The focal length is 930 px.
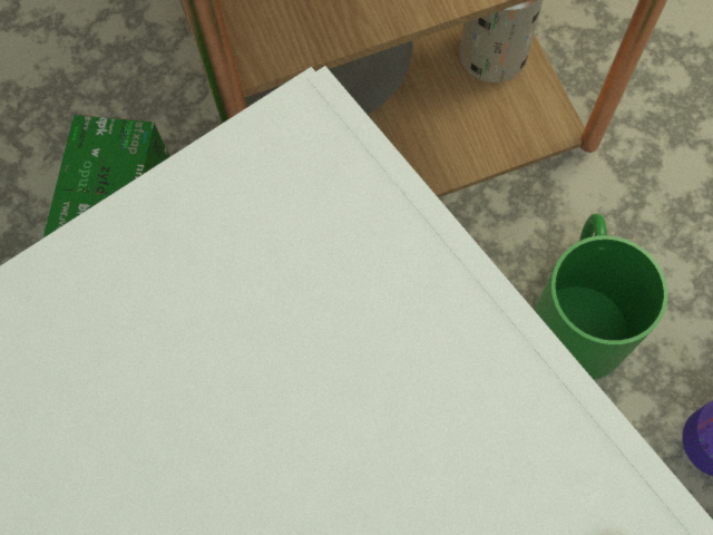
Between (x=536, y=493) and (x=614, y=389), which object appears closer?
(x=536, y=493)

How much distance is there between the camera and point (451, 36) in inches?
35.70

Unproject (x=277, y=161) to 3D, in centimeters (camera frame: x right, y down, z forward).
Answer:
(-3.2, -4.3, 37.4)

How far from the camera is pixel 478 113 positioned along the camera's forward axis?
0.876 metres

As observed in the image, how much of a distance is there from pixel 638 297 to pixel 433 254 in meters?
0.448

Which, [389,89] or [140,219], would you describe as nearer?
[140,219]

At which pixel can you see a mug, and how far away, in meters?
[603, 298], 0.813 meters

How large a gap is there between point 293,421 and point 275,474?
0.065ft

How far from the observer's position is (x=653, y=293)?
0.724 m

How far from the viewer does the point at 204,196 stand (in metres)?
0.369

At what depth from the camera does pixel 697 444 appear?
0.737 meters

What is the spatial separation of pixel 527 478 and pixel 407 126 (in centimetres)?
58.4

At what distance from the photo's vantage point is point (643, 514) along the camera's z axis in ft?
1.057

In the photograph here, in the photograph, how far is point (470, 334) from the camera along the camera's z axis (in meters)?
0.346

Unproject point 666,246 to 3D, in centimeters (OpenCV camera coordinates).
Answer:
(27.9, -1.9, 83.3)

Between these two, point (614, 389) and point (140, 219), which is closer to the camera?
point (140, 219)

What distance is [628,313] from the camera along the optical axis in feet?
2.594

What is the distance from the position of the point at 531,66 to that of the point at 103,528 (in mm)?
686
